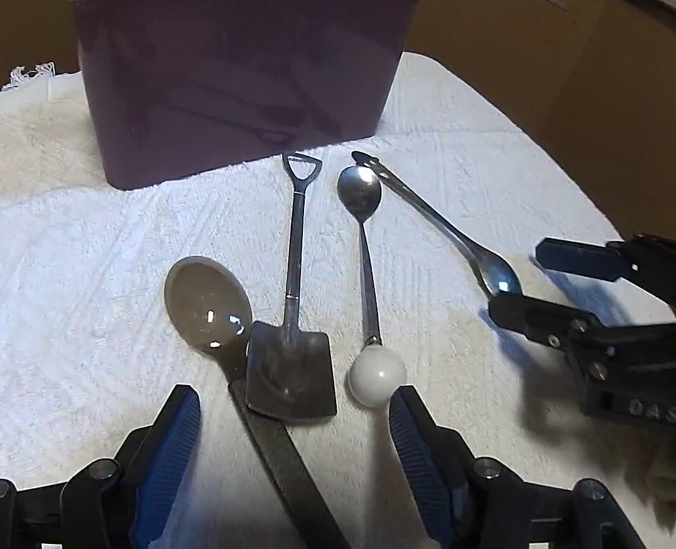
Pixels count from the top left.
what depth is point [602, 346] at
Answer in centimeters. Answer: 12
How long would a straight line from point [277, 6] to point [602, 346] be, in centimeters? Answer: 19
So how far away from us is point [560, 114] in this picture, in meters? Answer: 0.73
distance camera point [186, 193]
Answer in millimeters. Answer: 182
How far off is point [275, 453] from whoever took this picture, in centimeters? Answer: 12
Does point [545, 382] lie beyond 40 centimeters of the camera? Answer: no
